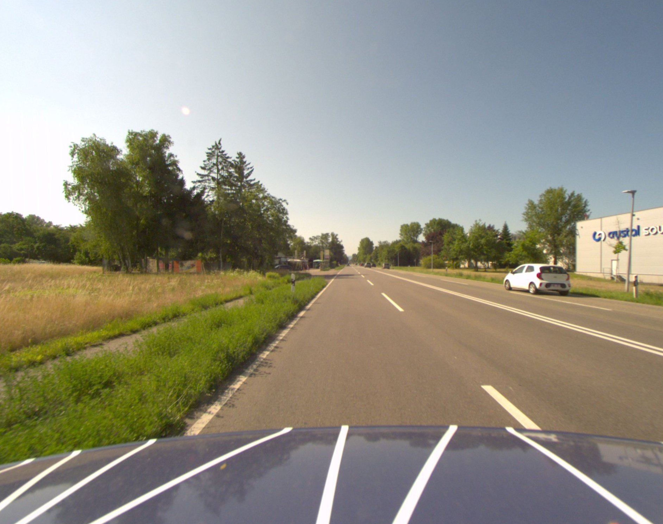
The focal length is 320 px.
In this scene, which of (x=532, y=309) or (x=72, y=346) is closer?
(x=72, y=346)

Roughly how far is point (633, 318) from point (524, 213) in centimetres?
7188

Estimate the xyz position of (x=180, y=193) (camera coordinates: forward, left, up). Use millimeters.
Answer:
(40653, 18562, 8406)

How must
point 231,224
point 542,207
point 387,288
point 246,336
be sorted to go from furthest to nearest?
1. point 542,207
2. point 231,224
3. point 387,288
4. point 246,336

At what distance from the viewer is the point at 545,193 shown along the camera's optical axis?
65.3 metres

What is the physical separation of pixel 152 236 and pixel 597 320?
41.2m

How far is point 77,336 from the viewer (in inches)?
304

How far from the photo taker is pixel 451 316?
916 centimetres

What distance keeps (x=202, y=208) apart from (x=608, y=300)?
40.0 meters

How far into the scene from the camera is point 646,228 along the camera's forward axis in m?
39.0

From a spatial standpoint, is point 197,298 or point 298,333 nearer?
point 298,333

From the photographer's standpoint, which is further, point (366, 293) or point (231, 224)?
point (231, 224)

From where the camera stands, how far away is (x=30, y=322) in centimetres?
684

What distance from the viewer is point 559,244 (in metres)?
66.5

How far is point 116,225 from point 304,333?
4159cm

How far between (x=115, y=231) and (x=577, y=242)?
77.5 meters

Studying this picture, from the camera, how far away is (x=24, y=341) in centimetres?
660

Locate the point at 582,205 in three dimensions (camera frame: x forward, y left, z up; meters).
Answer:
(60.24, -48.90, 10.98)

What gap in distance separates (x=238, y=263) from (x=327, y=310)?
31.0 m

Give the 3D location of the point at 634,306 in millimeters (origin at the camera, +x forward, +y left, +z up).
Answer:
(11621, -11516, -1707)

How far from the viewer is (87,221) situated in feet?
117

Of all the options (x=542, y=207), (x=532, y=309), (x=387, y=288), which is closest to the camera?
(x=532, y=309)

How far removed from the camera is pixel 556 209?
61983mm
